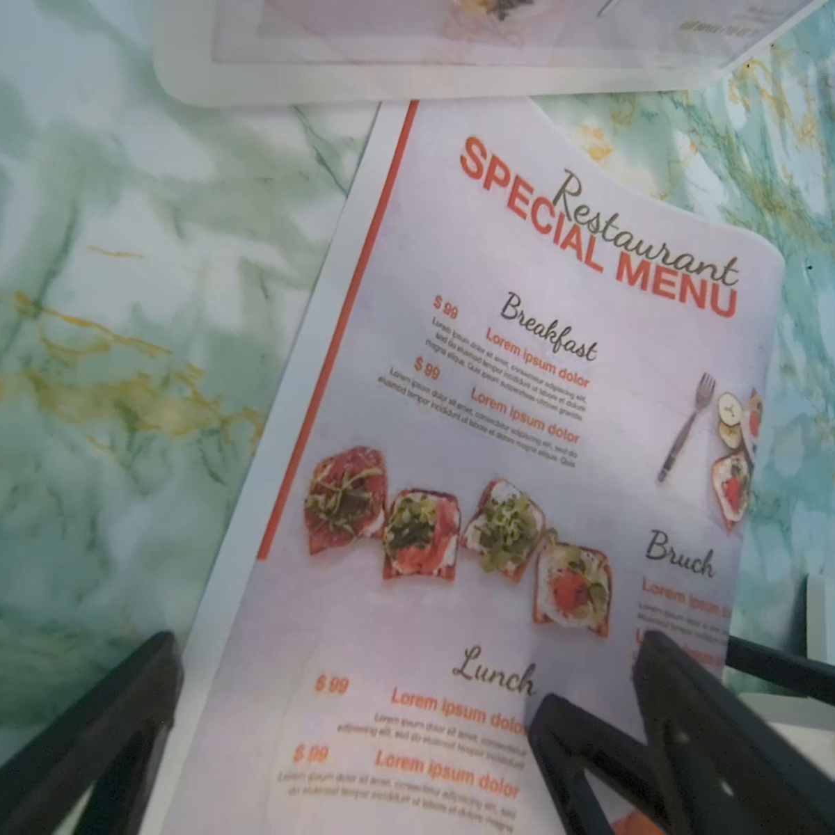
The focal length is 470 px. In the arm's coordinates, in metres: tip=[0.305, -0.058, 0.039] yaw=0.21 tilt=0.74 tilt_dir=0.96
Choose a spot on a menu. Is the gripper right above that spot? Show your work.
Menu: pixel (494, 506)
Spot straight below the gripper: (334, 604)
Gap right in the picture ≈ 0.052 m
Gap up in the picture ≈ 0.019 m
Picture right, in the arm's axes = (cos(yaw), sin(yaw)) = (cos(0.21), sin(0.21)) = (0.978, 0.208)
Picture up, in the arm's axes = (-sin(yaw), cos(yaw)) = (-0.208, 0.978)
Move = gap right × picture right + gap up × picture up = 0.052 × (0.978, 0.208) + 0.019 × (-0.208, 0.978) = (0.047, 0.029) m
Target = tip + move = (0.305, -0.058) + (0.047, 0.029) = (0.352, -0.029) m
Distance to move = √(0.047² + 0.029²) = 0.055 m
Lined up (within 0.02 m)? 0.055 ≥ 0.02, so no
